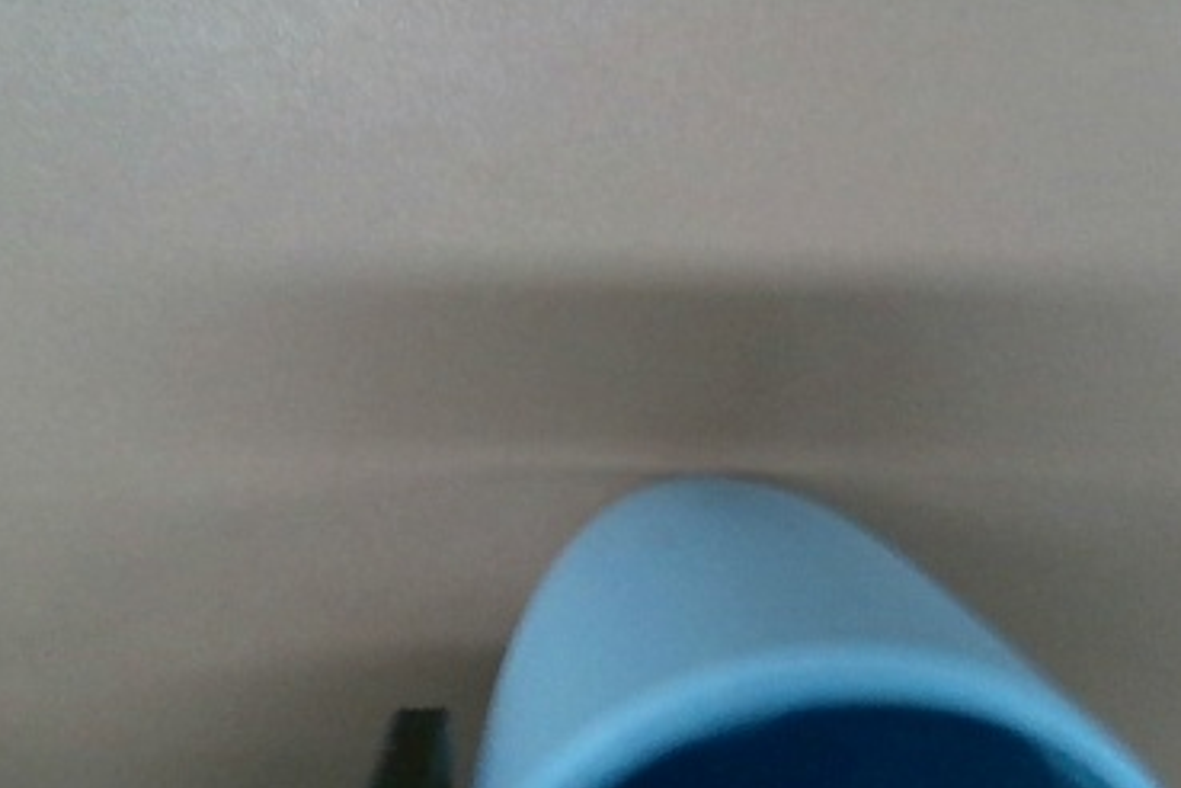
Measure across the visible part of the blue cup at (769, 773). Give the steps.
True span ≈ 8.0 cm
Edges: (478, 773), (1144, 773)
Apparent span = 1144 - 478 = 666 px
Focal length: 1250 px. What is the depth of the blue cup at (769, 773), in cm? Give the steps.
Depth = focal length × true span / apparent span = 1250 × 8.0 / 666 = 15.0 cm
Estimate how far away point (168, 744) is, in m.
0.22
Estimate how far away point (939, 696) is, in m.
0.15
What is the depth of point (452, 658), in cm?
22.2
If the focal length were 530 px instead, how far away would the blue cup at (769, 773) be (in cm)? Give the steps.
Depth = focal length × true span / apparent span = 530 × 8.0 / 666 = 6.4 cm
